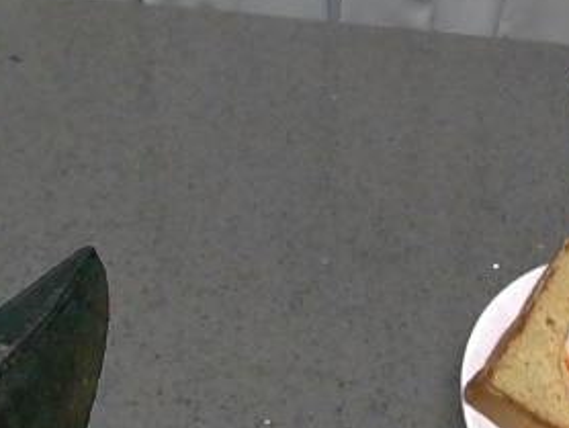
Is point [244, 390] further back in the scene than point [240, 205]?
no
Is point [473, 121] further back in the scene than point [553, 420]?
yes
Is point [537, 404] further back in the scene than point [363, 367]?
no
